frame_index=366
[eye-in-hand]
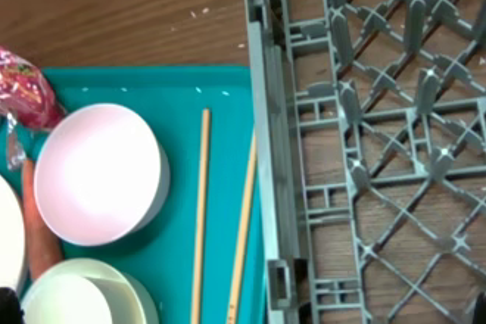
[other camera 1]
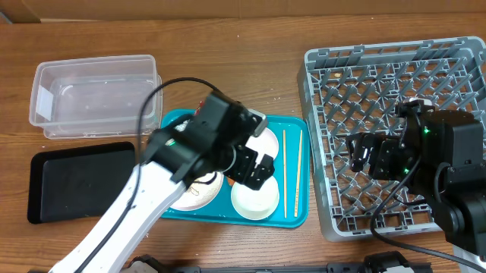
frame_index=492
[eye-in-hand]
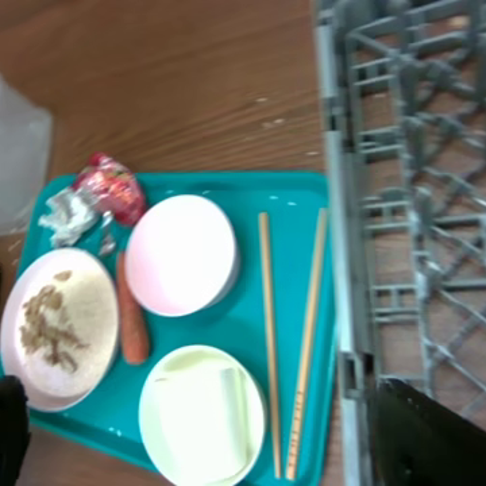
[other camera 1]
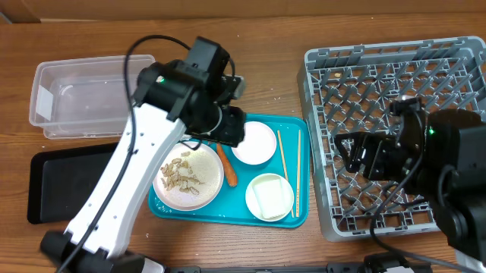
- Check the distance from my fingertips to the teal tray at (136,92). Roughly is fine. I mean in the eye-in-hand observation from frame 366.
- 39cm.
